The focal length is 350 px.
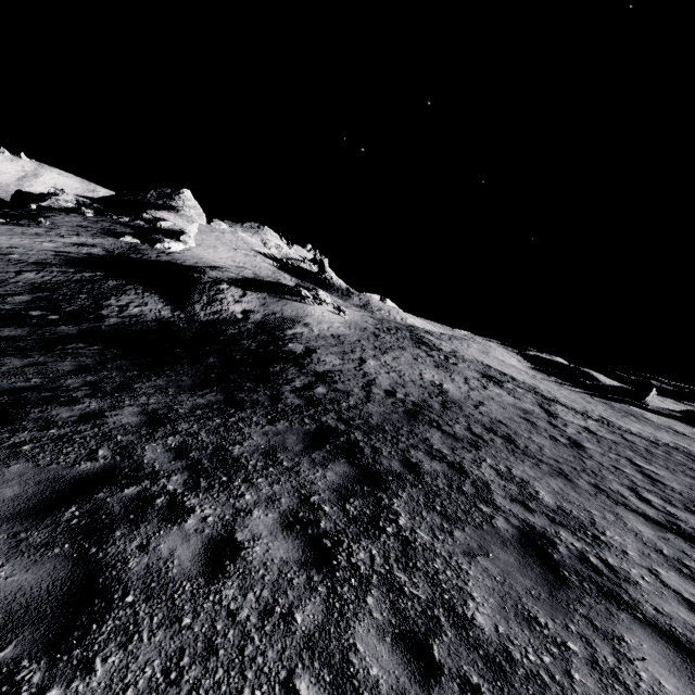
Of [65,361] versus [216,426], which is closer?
[216,426]

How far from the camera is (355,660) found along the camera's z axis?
8.89 ft

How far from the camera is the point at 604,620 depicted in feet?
12.3

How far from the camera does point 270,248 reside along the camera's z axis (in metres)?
79.1

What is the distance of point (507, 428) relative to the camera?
11.8 meters

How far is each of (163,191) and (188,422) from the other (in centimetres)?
7929

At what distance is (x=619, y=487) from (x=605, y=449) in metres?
4.57

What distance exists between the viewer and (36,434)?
5031mm

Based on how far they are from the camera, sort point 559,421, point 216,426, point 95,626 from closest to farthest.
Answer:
point 95,626 < point 216,426 < point 559,421

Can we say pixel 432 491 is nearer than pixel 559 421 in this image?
Yes

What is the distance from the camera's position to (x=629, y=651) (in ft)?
11.2

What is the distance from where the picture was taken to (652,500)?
812 centimetres

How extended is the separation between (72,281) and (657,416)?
5297cm

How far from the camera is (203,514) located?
4.06 m

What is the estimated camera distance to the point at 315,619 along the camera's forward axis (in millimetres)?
2994

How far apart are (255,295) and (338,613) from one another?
87.1 ft

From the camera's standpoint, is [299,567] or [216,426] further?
[216,426]

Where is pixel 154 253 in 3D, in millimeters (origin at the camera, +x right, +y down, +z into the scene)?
(-22240, -10838, 40094)

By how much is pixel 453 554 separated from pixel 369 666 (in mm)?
1999

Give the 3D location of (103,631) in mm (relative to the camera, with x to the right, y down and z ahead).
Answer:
(-1768, 2059, 2520)

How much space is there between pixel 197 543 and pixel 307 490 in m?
1.81

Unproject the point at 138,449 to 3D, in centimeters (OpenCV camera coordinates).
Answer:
(-315, 153, 523)

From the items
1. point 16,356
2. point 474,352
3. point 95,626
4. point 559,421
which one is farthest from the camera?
point 474,352
